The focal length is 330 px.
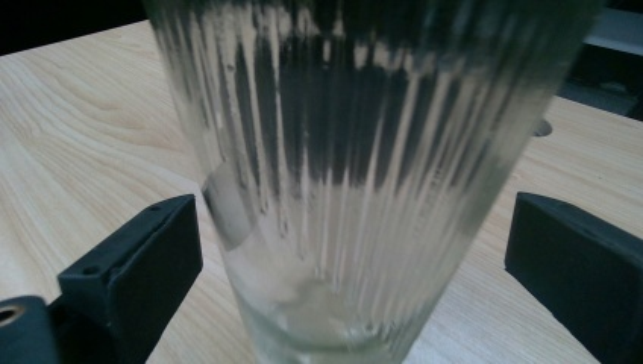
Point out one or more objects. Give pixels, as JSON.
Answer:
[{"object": "glass", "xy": [364, 169]}]

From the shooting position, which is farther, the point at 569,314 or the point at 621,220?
the point at 621,220

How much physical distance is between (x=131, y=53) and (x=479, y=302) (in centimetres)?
47.7

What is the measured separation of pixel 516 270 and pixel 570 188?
24.3cm

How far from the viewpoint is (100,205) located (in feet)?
0.789

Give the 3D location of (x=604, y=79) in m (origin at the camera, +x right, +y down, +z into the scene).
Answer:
(1.550, -0.559, 1.790)

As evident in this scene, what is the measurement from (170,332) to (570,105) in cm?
44.4

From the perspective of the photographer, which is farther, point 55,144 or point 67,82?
point 67,82

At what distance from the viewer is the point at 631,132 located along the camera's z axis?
13.10 inches

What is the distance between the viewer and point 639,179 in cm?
28.1

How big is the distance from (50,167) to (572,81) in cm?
232.5

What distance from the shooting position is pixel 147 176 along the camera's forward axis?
0.264 metres

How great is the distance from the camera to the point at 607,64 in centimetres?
176.4

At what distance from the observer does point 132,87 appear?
366 mm

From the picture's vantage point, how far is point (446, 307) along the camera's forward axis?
7.54 inches

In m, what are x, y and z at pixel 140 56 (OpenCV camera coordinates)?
(-0.232, -0.160, 0.421)

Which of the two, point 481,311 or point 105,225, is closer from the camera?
point 481,311

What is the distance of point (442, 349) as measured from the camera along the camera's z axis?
174 mm
